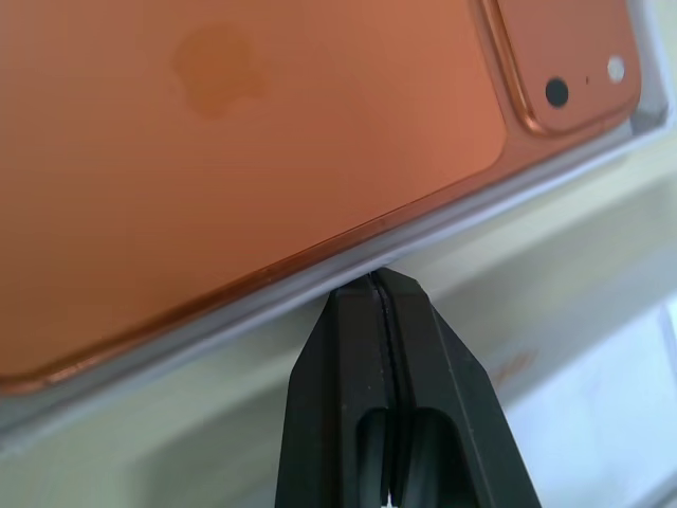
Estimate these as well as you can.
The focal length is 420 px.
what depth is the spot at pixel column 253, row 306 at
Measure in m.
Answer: ~0.080 m
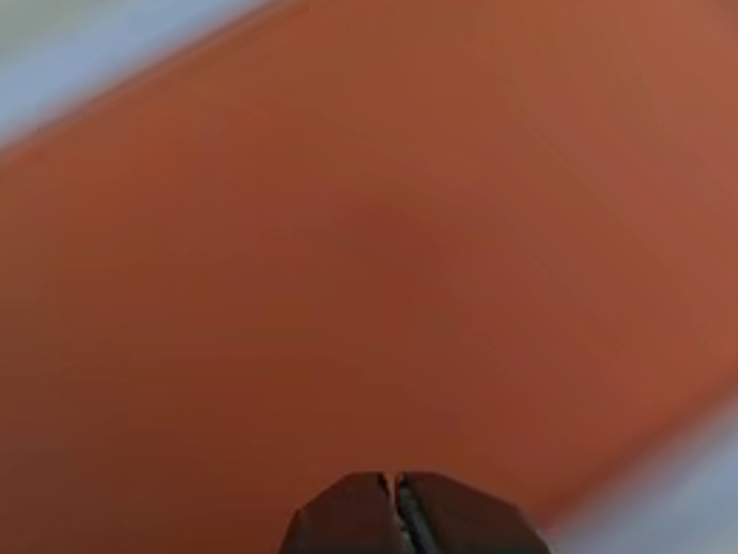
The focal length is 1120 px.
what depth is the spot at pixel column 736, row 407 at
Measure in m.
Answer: ~0.114 m
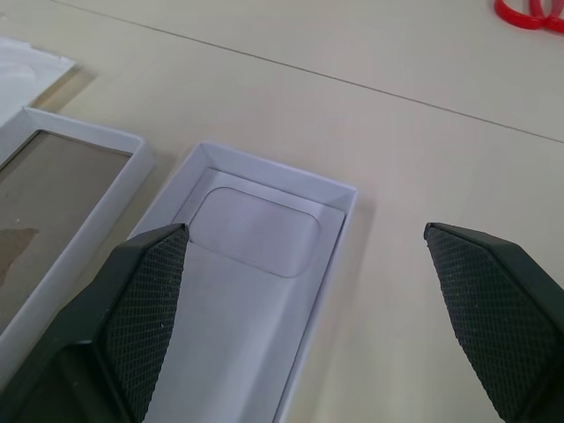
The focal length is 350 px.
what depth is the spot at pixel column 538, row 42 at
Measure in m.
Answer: ~0.302 m
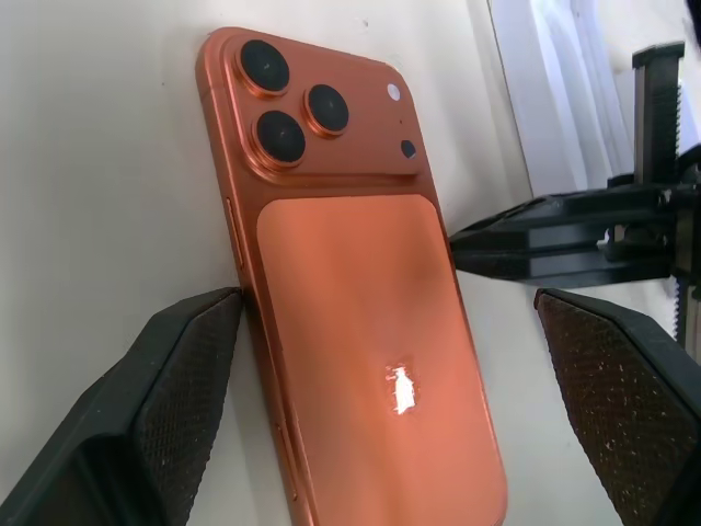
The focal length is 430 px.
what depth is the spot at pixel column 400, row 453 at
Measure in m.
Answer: ~0.108 m
